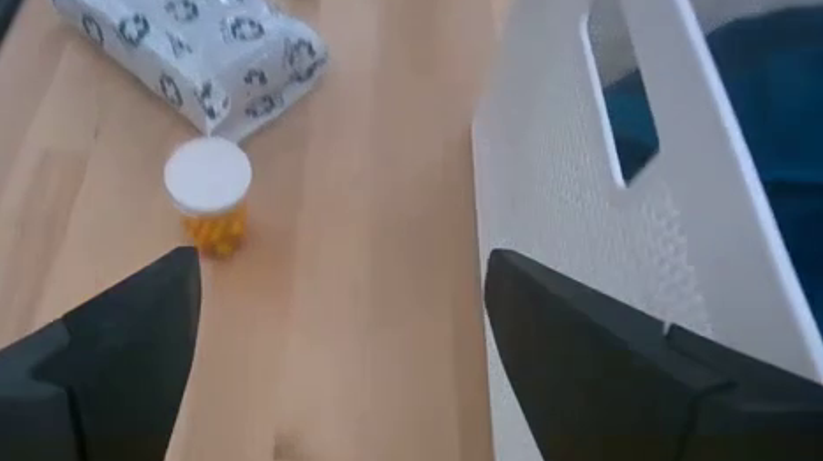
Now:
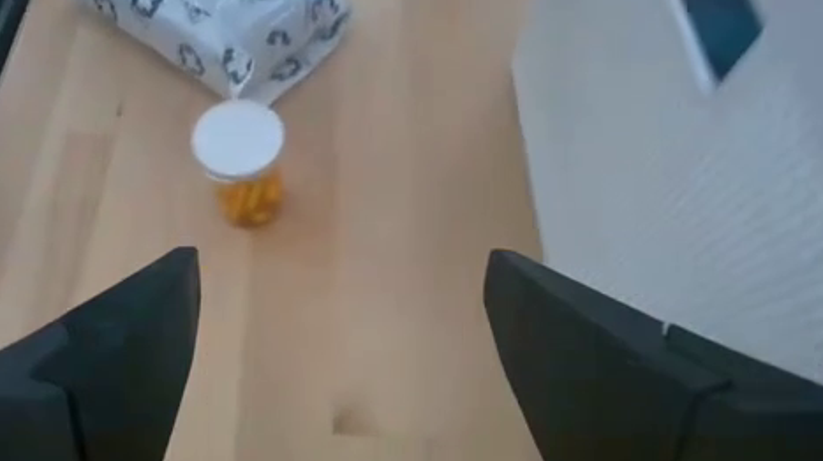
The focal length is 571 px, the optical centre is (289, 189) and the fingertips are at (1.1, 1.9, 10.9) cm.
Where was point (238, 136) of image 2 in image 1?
[208, 173]
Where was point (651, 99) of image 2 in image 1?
[577, 184]
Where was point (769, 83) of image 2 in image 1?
[659, 196]
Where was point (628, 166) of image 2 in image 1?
[557, 239]
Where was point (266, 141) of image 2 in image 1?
[234, 180]
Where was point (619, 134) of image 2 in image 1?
[552, 209]
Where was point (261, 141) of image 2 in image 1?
[229, 180]
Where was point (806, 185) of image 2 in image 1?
[681, 288]
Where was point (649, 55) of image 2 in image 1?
[578, 145]
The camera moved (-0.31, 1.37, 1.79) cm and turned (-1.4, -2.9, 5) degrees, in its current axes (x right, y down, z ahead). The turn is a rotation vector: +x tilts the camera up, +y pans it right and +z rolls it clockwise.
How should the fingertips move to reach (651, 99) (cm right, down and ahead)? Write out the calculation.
In image 1: (577, 184)
Lens distortion: small
Without the rotation = (577, 184) rotated by (1.4, 2.9, -5) degrees = (612, 143)
Shift in y = 143 − 99 = 44 px
Pixels from centre = 143 − 189 = -46 px
Depth = (focal length × move down − pixels from centre × move ahead) / shift = (571 × 1.37 − (-46) × 1.79) / 44 = (782.27 − (-82.34)) / 44 = 864.61 / 44 = 19.7 cm
Right of the camera = (x − centre x) × depth / focal length = (651 − 289) × 19.7 / 571 = 12.5 cm
Down from the camera = (y − centre y) × depth / focal length = (99 − 189) × 19.7 / 571 = -3.1 cm
From the fingertips = (right, down, depth) − fingertips = (12.5, -3.1, 19.7) − (1.1, 1.9, 10.9) = (11.4, -5.0, 8.8) cm
If I closed now, would that point be between the fingertips? no
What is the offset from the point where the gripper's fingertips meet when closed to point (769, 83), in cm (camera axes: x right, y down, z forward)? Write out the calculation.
In image 1: (659, 196)
Lens distortion: small
Without the rotation = (659, 196) rotated by (1.4, 2.9, -5) degrees = (700, 147)
Shift in x = 700 − 769 = -69 px
Pixels from centre = 700 − 289 = 411 px
Depth = (focal length × move right − pixels from centre × move ahead) / shift = (571 × (-0.31) − 411 × 1.79) / (-69) = (-177.01 − 735.69) / (-69) = -912.7 / (-69) = 13.2 cm
Right of the camera = (x − centre x) × depth / focal length = (769 − 289) × 13.2 / 571 = 11.1 cm
Down from the camera = (y − centre y) × depth / focal length = (83 − 189) × 13.2 / 571 = -2.5 cm
From the fingertips = (right, down, depth) − fingertips = (11.1, -2.5, 13.2) − (1.1, 1.9, 10.9) = (10.0, -4.4, 2.3) cm
If I closed now, would that point be between the fingertips? no
